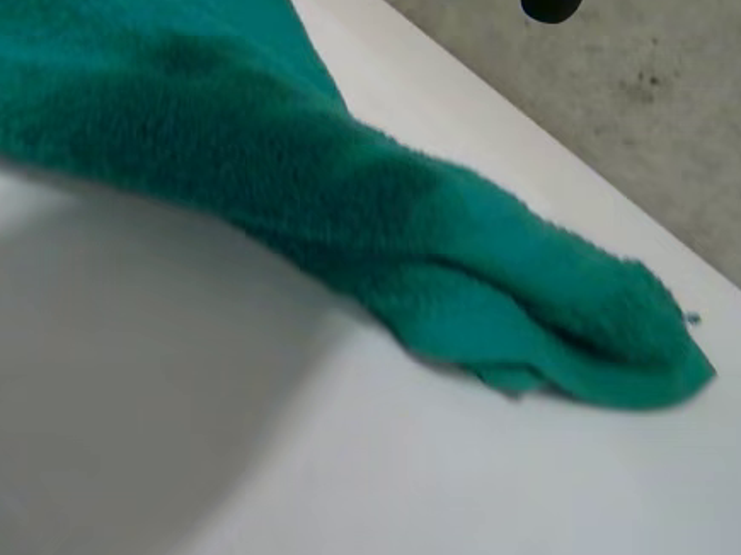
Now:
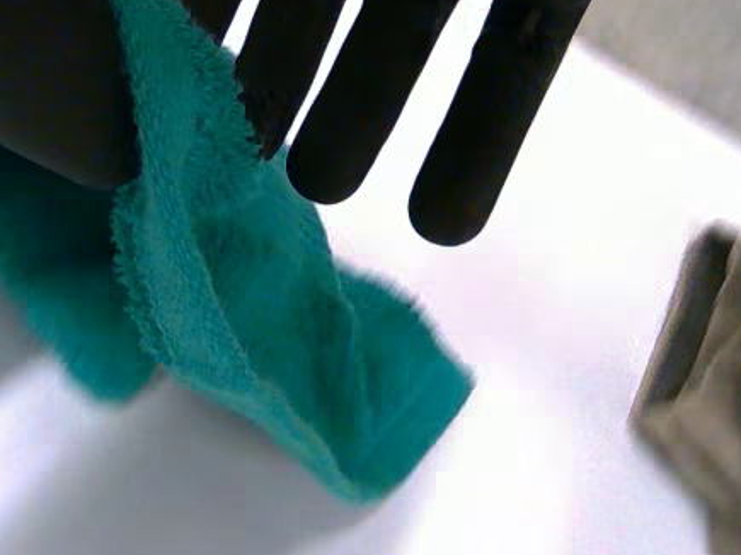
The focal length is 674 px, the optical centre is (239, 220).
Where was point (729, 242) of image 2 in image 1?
out of view
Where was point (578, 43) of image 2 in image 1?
[660, 227]
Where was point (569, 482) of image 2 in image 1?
out of view
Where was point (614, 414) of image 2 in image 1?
out of view
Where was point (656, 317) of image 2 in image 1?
out of view
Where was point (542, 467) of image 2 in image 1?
out of view
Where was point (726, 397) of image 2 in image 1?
out of view
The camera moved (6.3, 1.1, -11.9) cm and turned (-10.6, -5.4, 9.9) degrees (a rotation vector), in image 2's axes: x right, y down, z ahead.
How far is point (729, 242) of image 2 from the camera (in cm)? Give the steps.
Match in image 1: out of view, so can't triangulate
Estimated depth ≈ 36.9 cm
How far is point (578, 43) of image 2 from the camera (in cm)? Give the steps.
Match in image 1: (660, 227)
Lens distortion: small
With the camera's turn undone = (660, 227) rotated by (10.6, 5.4, -9.9) degrees = (750, 12)
Parallax in x = 750 - 578 = 172 px
Pixels from centre = 750 - 239 = 511 px
Depth = (focal length · move right - pixels from centre · move ahead) / parallax = (674 · 6.3 - 511 · (-11.9)) / 172 = (4246.2 - (-6080.9)) / 172 = 10327.1 / 172 = 60.0 cm
